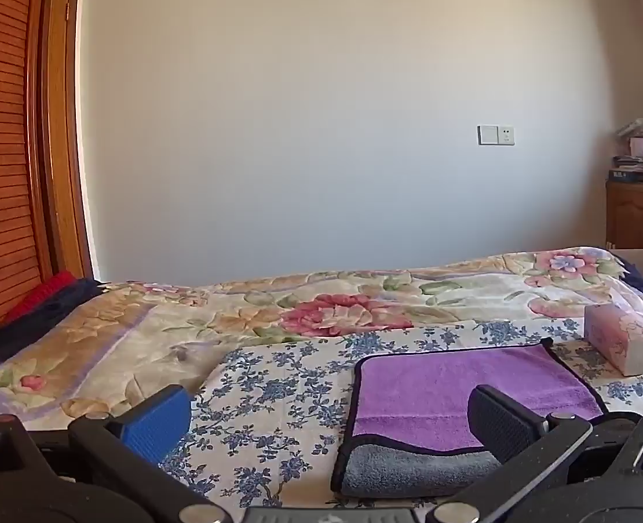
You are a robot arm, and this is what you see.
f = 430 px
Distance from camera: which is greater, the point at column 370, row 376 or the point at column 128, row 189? point at column 128, row 189
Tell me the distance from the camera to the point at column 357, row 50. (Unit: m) 1.67
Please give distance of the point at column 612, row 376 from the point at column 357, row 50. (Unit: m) 1.62
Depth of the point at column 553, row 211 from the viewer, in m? 1.75
